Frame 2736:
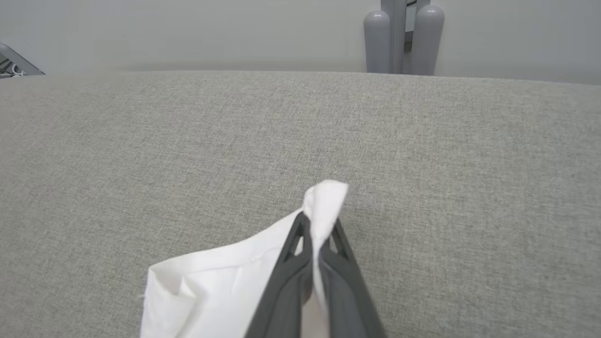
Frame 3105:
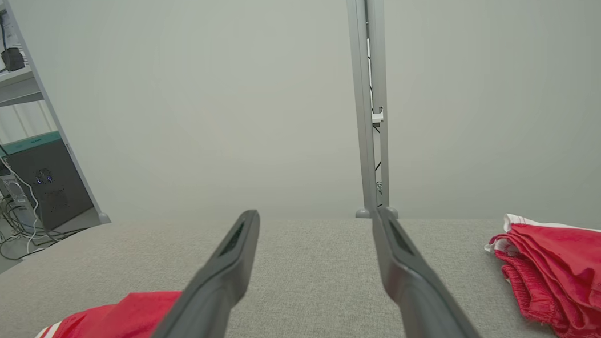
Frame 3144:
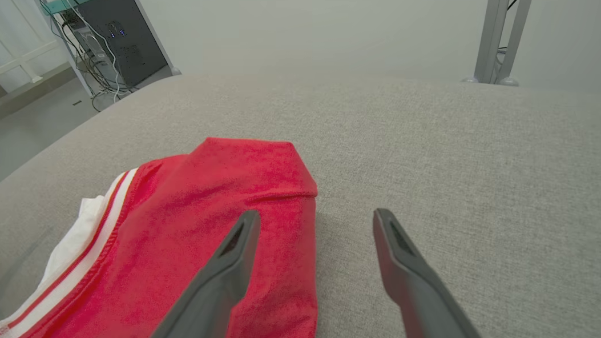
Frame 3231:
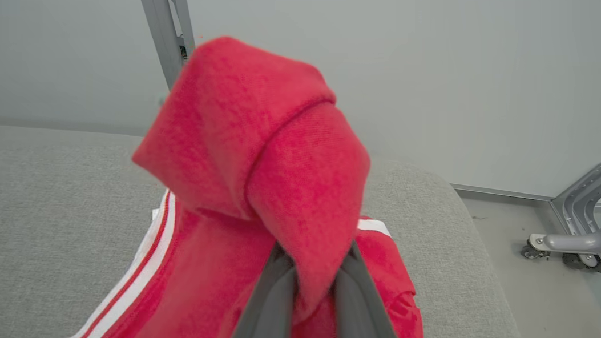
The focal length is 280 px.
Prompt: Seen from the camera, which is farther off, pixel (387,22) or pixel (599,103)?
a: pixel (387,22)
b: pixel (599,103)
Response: b

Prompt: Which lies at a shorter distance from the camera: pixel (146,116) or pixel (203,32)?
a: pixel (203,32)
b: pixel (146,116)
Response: a

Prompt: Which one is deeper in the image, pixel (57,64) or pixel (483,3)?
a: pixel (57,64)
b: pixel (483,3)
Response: a

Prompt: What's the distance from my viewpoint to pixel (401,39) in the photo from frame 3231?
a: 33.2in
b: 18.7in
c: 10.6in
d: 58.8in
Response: b

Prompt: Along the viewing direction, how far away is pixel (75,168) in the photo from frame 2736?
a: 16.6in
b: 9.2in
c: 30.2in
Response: b

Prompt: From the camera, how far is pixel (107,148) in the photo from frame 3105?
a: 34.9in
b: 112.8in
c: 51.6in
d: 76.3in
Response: a

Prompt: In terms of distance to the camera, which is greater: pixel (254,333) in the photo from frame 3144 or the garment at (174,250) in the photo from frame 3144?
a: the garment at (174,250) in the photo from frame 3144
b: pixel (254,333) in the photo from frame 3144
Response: a

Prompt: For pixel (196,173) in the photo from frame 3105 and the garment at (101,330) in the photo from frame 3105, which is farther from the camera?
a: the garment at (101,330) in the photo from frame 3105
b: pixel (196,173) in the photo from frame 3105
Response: b

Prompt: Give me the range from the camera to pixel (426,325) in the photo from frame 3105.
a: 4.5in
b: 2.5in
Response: b

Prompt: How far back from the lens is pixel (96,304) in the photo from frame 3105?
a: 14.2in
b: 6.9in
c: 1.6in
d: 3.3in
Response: a

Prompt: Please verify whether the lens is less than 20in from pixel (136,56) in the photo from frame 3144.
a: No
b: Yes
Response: a

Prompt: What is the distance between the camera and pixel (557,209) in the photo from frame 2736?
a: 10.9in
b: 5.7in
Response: b

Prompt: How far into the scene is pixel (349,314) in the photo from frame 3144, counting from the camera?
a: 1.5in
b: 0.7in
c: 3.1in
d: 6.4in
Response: d

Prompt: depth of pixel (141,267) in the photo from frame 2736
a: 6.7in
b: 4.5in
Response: a

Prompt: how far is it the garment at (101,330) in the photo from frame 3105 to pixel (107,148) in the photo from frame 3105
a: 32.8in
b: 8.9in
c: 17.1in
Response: a

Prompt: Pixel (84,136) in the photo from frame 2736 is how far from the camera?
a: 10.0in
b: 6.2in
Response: a

